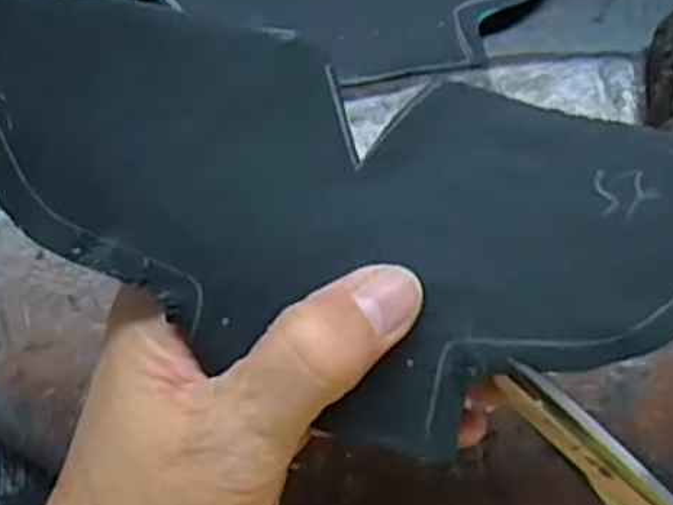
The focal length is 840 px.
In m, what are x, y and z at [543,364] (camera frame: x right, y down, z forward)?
(0.047, 0.026, 0.197)

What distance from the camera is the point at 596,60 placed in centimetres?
33.2

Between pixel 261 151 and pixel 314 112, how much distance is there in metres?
0.015

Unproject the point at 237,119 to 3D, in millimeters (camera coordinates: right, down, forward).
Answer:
(-23, -30, 192)

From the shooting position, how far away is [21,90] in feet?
0.565

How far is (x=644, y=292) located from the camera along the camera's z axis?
20.1 centimetres

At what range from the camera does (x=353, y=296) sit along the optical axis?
0.186m

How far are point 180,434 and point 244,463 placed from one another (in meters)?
0.016

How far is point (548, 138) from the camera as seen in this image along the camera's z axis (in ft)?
0.667

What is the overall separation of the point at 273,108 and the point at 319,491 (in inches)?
5.54

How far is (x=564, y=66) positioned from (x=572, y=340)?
16.2cm

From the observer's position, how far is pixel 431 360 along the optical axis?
19.8cm

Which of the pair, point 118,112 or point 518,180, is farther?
point 518,180

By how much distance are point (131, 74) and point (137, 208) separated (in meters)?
0.029

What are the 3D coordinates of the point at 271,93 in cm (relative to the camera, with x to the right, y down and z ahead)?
(-1.5, -3.6, 19.4)

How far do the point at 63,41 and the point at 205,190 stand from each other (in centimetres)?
4.3

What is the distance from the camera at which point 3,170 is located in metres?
0.173

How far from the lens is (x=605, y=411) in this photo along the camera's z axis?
0.964 ft

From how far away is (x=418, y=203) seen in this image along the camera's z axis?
0.653 ft

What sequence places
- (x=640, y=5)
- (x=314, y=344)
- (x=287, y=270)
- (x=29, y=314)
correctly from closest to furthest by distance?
(x=314, y=344), (x=287, y=270), (x=29, y=314), (x=640, y=5)

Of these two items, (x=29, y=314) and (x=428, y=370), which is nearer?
(x=428, y=370)

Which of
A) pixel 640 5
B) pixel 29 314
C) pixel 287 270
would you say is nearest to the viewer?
pixel 287 270

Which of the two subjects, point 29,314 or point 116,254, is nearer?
point 116,254
